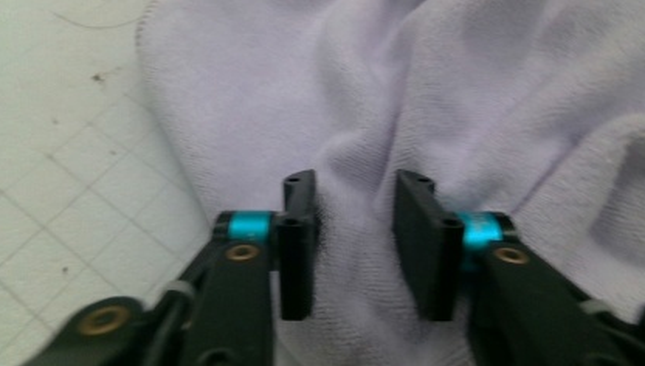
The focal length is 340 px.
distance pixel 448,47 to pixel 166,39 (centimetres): 11.3
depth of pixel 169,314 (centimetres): 6.1
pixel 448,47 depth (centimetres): 13.4
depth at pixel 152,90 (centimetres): 12.6
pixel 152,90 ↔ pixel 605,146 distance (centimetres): 15.4
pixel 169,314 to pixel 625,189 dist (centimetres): 12.9
